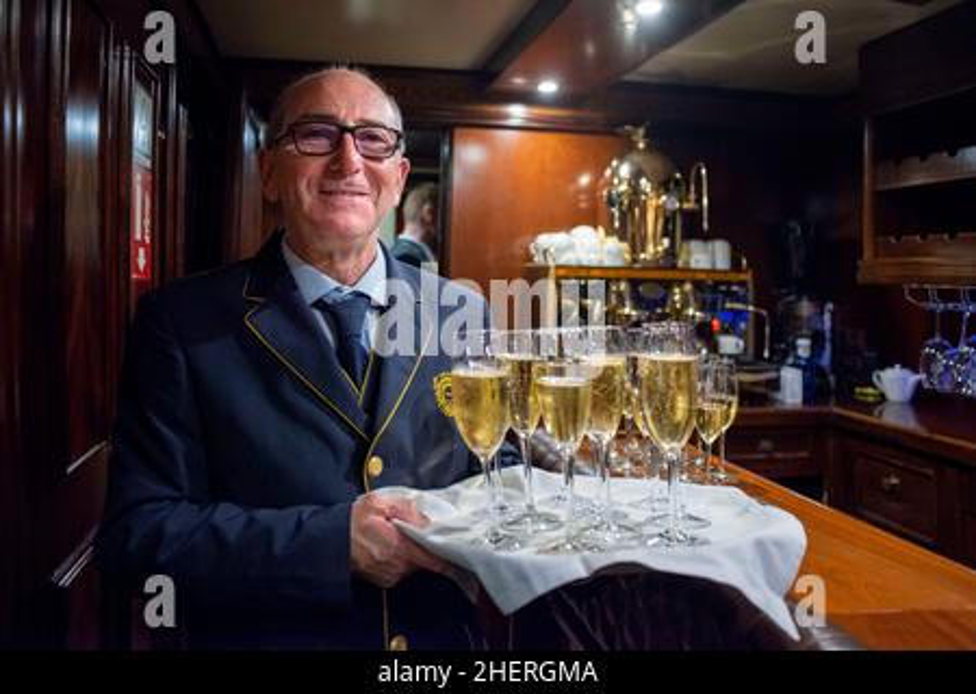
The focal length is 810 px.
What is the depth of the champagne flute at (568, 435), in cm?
104.6
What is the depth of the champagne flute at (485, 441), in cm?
107.2
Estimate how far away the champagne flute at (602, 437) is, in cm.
109.2
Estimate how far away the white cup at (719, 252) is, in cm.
387.1
